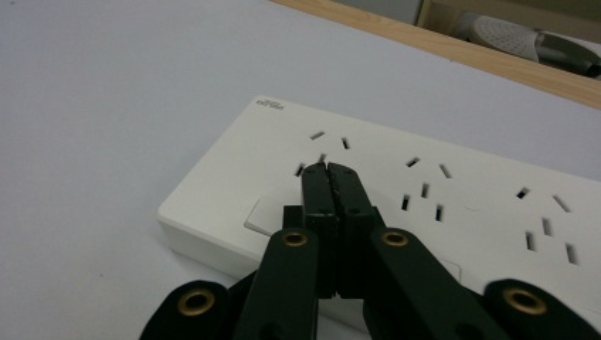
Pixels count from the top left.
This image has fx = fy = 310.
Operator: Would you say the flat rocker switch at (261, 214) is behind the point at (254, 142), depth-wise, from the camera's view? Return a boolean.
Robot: False
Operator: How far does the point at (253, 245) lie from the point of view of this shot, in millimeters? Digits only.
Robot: 103
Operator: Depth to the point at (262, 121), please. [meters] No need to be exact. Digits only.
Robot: 0.15
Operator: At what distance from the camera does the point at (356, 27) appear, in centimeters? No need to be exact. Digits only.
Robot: 33
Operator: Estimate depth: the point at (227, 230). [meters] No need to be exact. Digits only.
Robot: 0.11
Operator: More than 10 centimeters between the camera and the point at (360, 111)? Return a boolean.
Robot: True
